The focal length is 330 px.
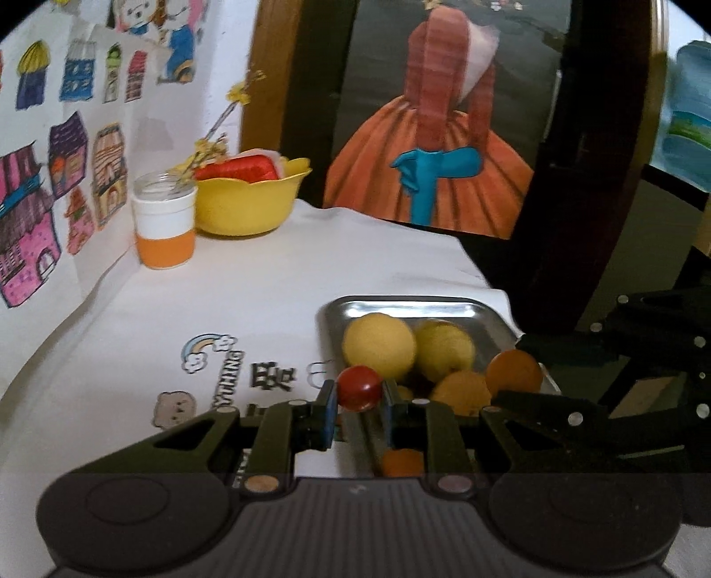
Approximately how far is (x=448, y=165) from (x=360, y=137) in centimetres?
24.6

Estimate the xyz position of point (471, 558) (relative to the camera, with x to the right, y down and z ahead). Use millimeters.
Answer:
(17, 37, 36)

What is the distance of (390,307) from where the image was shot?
0.351 meters

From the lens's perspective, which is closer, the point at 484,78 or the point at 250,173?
the point at 250,173

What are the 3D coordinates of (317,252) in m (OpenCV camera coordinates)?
(-0.056, -0.077, 0.452)

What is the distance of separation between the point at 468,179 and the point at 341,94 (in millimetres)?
408

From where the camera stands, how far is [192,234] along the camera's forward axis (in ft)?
1.193

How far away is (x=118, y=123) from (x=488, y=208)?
91.0 cm

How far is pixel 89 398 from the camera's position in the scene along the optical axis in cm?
18.6

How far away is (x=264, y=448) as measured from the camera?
7.6 centimetres

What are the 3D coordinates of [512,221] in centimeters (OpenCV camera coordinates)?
(47.5, -26.7, 91.6)

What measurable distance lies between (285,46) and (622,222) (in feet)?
2.782

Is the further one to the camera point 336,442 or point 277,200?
point 277,200

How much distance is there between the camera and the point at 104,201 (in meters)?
0.244

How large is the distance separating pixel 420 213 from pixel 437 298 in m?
0.564

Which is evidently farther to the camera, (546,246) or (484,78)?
(546,246)

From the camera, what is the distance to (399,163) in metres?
0.783

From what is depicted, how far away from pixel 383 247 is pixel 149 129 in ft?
1.242

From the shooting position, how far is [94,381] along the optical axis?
0.656 ft

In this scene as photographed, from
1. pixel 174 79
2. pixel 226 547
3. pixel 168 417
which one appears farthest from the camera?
pixel 174 79

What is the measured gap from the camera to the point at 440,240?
0.579 metres

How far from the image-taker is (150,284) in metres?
0.321

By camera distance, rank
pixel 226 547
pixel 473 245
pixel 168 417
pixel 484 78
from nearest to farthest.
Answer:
1. pixel 226 547
2. pixel 168 417
3. pixel 484 78
4. pixel 473 245
